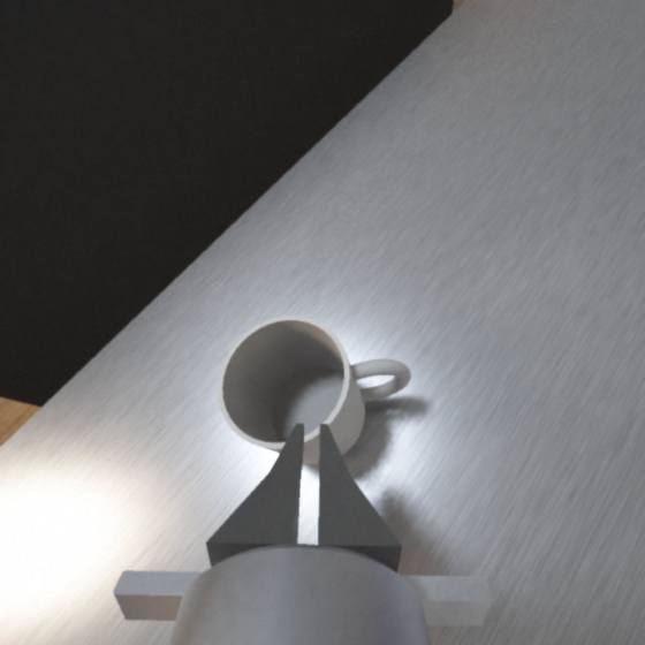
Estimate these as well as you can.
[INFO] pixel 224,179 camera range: 67cm
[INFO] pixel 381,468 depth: 25cm
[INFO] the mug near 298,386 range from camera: 29cm
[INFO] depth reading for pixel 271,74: 63cm
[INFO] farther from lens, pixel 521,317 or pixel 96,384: pixel 96,384
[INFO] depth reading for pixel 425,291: 31cm
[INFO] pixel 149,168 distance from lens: 55cm
